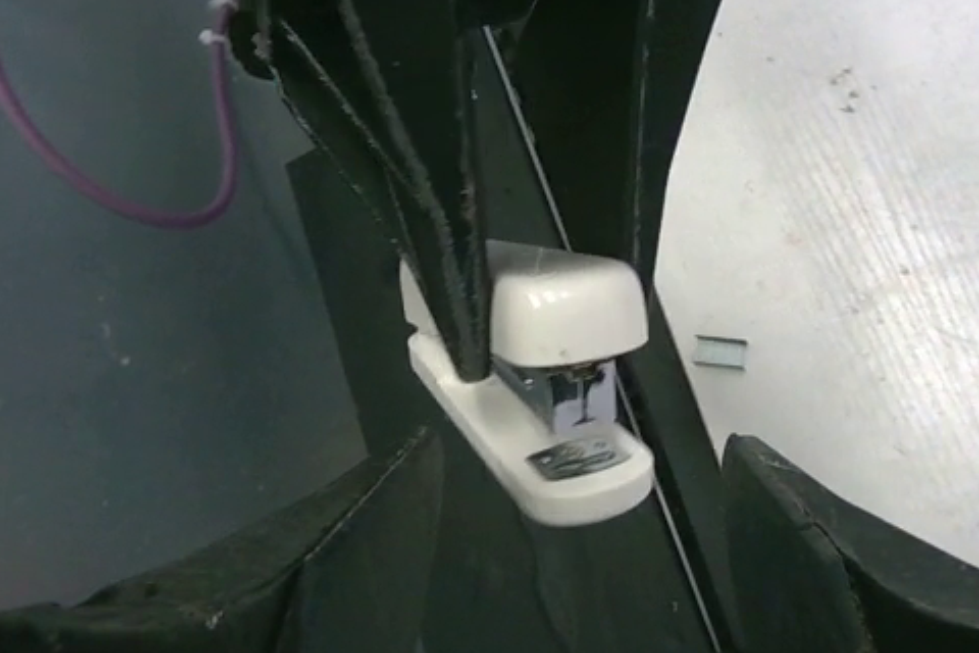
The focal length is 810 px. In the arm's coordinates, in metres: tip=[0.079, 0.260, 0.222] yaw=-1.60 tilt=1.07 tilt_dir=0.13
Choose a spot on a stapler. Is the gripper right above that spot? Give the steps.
Stapler: pixel (539, 421)
Going straight down, the gripper lands at: (605, 454)
Gap right in the picture: about -0.016 m
Gap up in the picture: about 0.008 m
Picture right, in the arm's axes = (cos(yaw), sin(yaw)) = (cos(-1.60), sin(-1.60)) = (-0.029, -1.000)
Picture up, in the arm's axes = (-sin(yaw), cos(yaw)) = (1.000, -0.029)
Move = gap right * picture right + gap up * picture up = -0.016 * (-0.029, -1.000) + 0.008 * (1.000, -0.029) = (0.008, 0.016) m
Target = tip + move = (0.079, 0.260) + (0.008, 0.016) = (0.087, 0.276) m
Distance to move = sqrt(0.008^2 + 0.016^2) = 0.018 m
Lined up (within 0.02 m)? 0.018 < 0.02, so yes
